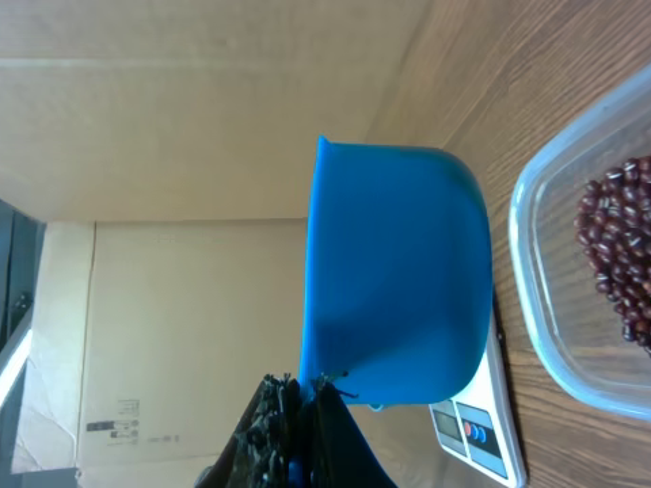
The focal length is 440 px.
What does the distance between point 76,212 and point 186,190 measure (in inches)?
12.19

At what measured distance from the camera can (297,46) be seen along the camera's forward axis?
0.532 meters

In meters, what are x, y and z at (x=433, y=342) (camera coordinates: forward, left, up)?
(0.103, -0.025, -0.023)

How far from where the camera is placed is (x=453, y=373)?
0.348 ft

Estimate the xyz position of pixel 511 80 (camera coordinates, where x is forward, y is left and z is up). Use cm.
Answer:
(34.1, -14.3, 12.6)

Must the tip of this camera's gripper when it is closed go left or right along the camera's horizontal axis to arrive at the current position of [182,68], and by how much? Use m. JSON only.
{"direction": "left", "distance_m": 0.180}

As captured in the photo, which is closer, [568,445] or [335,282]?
[335,282]

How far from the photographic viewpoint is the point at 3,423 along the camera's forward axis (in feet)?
8.717

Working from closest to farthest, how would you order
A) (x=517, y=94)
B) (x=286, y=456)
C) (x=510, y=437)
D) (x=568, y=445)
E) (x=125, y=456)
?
(x=286, y=456) < (x=568, y=445) < (x=517, y=94) < (x=510, y=437) < (x=125, y=456)

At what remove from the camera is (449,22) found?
43.5 cm

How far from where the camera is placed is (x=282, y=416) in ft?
0.239

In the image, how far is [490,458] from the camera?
14.98 inches

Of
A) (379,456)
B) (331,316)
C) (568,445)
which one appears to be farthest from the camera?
(379,456)

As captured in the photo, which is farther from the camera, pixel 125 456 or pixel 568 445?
pixel 125 456

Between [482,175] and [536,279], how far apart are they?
0.624ft

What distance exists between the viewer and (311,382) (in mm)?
90

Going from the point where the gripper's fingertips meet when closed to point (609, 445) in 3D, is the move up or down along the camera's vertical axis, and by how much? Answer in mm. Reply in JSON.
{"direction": "down", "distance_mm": 87}

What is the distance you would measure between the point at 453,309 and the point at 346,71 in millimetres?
545

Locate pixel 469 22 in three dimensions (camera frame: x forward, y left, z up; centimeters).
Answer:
(39.7, -12.9, 19.9)

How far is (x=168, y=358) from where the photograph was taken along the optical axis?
1.119 metres

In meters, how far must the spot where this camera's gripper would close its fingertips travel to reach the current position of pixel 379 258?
0.036

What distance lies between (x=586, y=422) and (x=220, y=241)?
39.44 inches

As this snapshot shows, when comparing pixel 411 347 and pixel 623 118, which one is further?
pixel 623 118

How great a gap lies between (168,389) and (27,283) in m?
2.369

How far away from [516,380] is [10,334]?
3.326m

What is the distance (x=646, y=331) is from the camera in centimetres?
20.4

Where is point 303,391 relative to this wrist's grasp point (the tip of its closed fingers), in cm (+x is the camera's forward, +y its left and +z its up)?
(-0.8, 0.1, 0.5)
